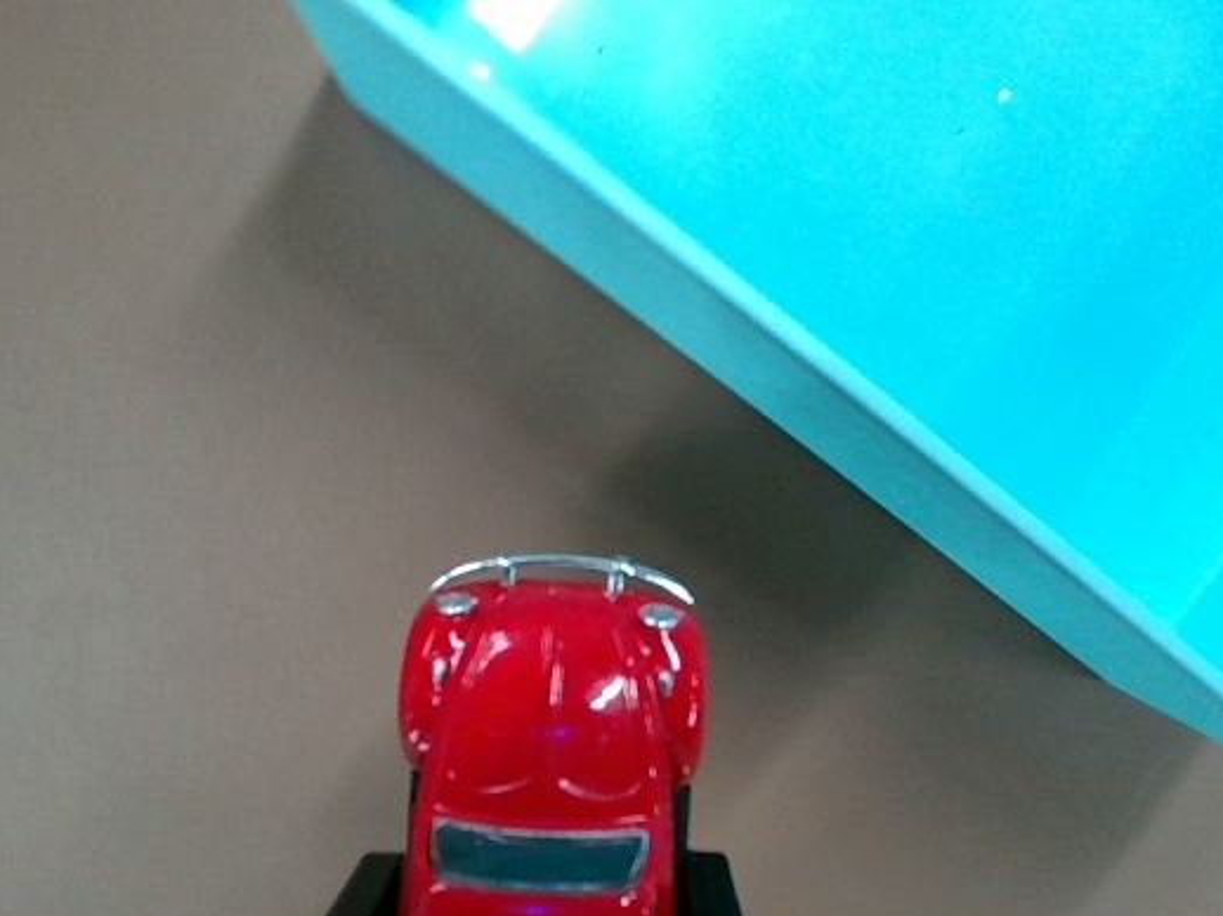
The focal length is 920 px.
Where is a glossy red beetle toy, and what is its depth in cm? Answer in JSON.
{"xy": [551, 690], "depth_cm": 12.6}
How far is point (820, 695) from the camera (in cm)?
27.6
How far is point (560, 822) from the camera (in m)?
0.122
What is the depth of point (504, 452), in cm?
24.5
